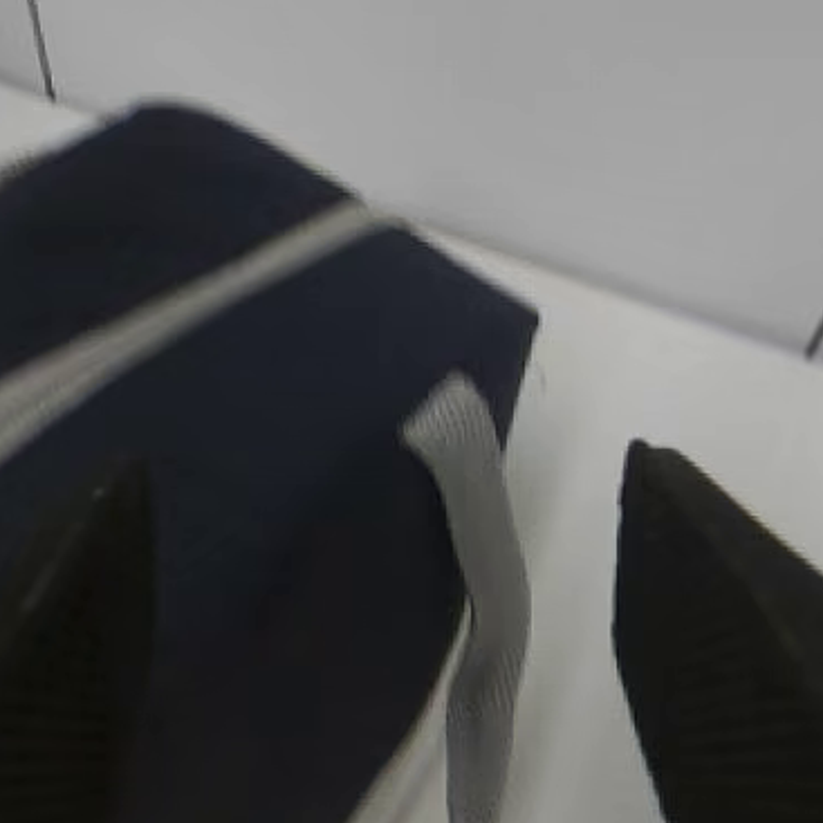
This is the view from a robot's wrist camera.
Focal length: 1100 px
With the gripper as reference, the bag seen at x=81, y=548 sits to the left.
